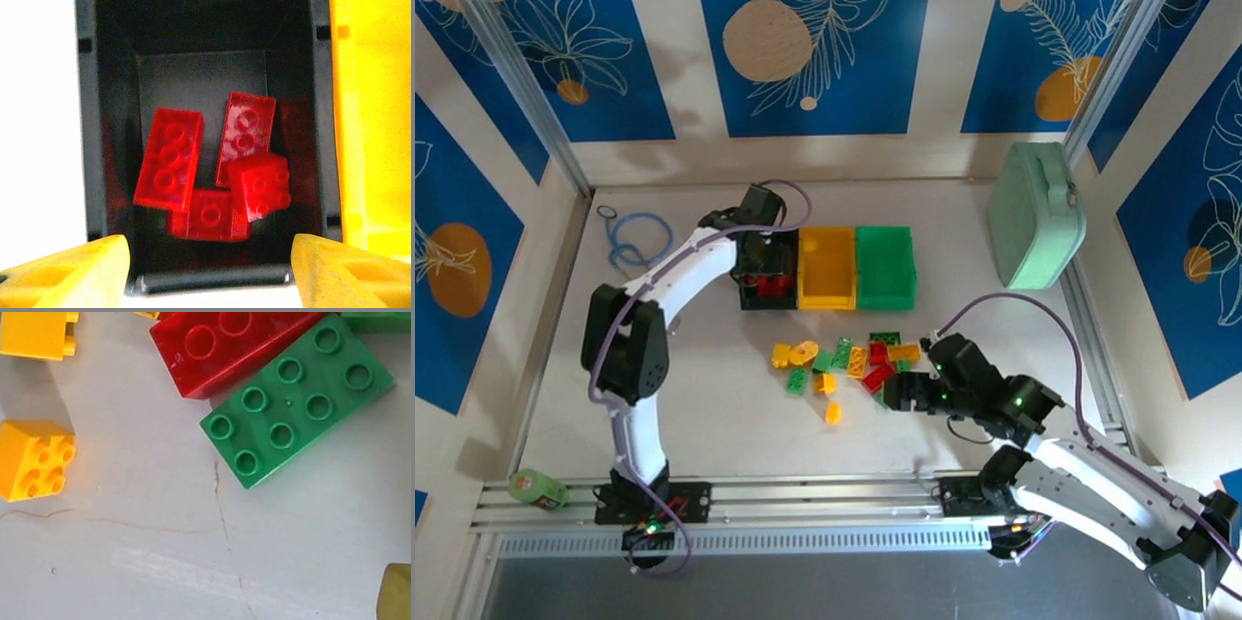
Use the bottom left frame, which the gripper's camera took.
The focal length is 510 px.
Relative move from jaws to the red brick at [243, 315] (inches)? 0.9 to the right; 0.8 up; 4.4 forward
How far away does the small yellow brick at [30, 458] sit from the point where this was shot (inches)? 8.6
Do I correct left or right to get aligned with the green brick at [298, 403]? right
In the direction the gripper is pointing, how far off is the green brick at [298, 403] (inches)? 3.5
